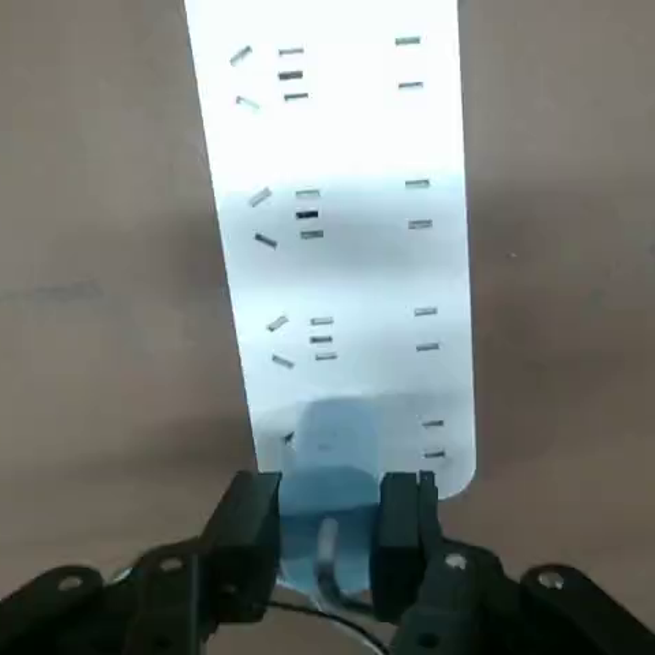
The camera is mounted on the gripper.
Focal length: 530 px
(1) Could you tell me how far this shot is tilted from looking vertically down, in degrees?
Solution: 15 deg.
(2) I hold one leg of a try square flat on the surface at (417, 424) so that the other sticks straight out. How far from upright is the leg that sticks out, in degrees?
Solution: 0 deg.
